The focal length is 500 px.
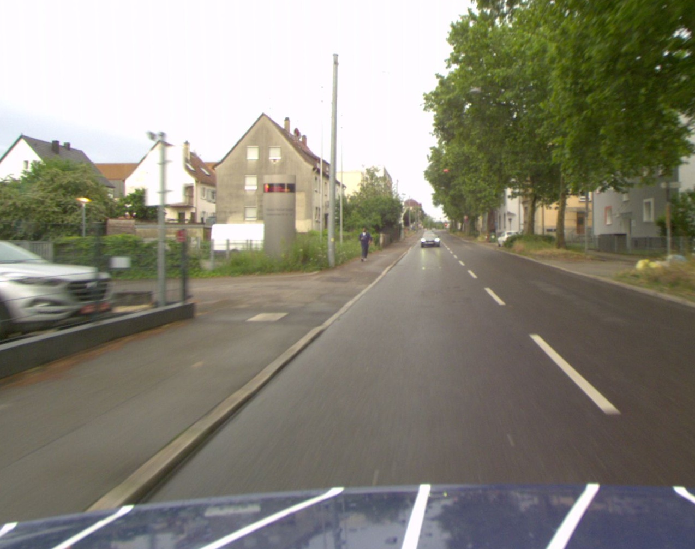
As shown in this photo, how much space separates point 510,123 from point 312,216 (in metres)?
22.4

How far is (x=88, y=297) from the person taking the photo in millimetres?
6929

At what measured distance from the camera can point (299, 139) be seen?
182 feet

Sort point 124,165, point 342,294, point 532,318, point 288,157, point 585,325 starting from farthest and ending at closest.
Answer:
point 124,165 → point 288,157 → point 342,294 → point 532,318 → point 585,325

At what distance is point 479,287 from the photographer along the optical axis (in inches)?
541

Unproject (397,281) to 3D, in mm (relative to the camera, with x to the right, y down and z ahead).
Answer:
(1803, 225, 16735)

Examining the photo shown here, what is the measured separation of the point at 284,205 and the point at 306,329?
13027mm

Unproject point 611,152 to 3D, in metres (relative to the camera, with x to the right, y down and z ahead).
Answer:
(7.86, -3.60, 13.48)

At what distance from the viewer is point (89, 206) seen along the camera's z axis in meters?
43.4

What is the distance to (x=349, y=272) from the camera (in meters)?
19.6

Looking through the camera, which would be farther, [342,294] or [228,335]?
[342,294]

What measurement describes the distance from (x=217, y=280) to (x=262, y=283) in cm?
287

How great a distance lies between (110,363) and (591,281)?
1257cm

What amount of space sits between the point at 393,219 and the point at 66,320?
4128 centimetres

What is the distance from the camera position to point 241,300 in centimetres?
1284

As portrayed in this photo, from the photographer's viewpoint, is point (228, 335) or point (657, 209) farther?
point (657, 209)

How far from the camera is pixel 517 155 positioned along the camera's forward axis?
26.8m

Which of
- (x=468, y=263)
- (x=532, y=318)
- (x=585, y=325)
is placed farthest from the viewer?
(x=468, y=263)

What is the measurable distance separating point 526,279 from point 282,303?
8037 mm

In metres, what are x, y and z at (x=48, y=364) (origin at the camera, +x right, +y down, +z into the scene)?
(-3.22, 0.97, 6.22)

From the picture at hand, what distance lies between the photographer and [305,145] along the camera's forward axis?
2244 inches

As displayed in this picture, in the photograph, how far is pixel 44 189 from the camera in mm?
47671

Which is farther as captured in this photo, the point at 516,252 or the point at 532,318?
the point at 516,252
